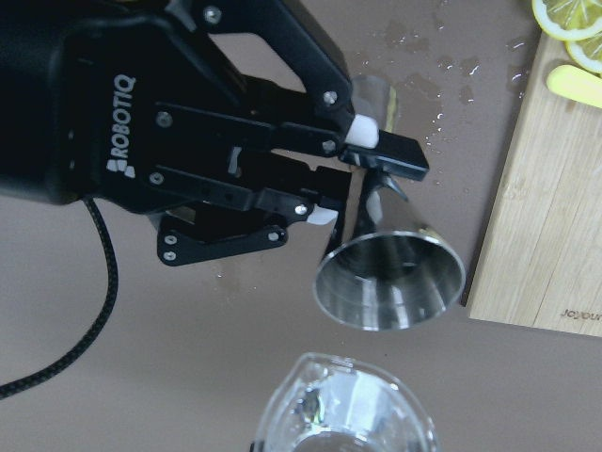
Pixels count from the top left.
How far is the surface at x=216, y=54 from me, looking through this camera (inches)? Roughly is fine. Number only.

6

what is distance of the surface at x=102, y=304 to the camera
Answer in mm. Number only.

552

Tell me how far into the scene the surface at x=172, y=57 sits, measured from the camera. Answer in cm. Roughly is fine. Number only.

14

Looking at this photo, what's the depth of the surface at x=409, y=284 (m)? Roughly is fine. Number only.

0.18

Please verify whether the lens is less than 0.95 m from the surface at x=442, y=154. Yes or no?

Yes.

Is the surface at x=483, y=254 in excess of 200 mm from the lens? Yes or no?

Yes.

